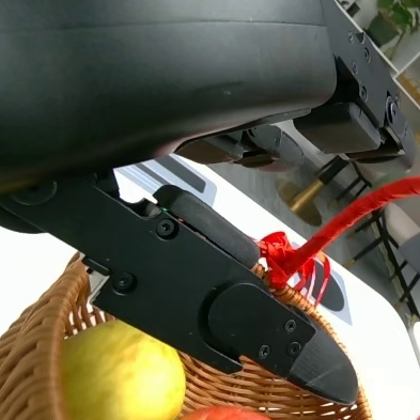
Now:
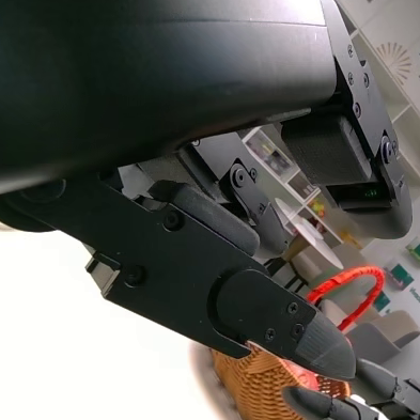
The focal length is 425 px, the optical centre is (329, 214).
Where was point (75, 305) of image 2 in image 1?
hidden
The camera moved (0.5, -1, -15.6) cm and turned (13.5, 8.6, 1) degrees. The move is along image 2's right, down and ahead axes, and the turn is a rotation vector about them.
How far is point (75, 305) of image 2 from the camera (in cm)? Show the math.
Same point in image 1: hidden, so can't triangulate
Estimated depth ≈ 41.1 cm
